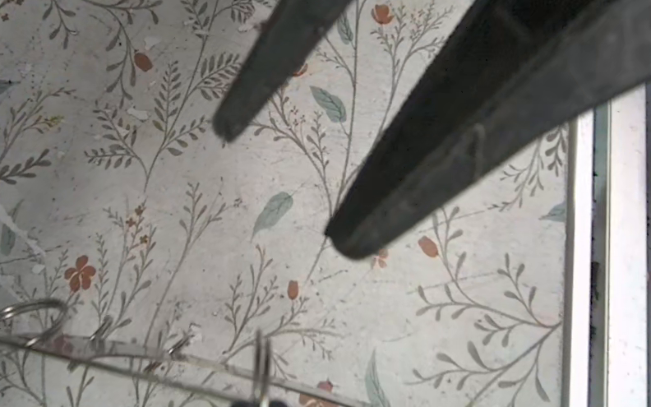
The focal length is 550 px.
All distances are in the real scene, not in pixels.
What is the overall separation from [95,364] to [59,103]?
118 millimetres

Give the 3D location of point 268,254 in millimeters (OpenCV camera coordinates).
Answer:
(-29, 22, 274)

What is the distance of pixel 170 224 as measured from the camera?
265mm

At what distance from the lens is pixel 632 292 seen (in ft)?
1.025

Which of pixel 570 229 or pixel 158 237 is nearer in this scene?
pixel 158 237

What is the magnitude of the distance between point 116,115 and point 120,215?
0.047 metres

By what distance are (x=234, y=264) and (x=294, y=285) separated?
0.030 meters

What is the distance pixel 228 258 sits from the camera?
270 millimetres

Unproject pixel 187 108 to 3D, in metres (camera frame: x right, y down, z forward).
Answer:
(-0.071, -0.046, 0.273)

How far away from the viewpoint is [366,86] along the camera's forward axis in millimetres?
296

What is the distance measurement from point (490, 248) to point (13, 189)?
0.237 meters

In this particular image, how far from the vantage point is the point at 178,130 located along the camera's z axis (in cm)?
27.1

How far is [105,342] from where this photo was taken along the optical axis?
0.254m

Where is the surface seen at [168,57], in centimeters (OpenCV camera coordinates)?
(-8.2, -7.1, 27.4)

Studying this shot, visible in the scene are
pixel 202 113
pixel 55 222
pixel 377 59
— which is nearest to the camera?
pixel 55 222

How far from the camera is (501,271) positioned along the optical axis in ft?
0.979

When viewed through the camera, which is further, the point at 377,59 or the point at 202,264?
the point at 377,59

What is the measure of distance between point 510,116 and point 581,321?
25.4 centimetres

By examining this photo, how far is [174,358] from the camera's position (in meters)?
0.259

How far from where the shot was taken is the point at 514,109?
0.079 metres

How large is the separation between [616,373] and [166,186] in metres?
0.236

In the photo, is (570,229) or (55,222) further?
(570,229)

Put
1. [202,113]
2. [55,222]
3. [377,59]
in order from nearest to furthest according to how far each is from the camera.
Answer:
[55,222]
[202,113]
[377,59]
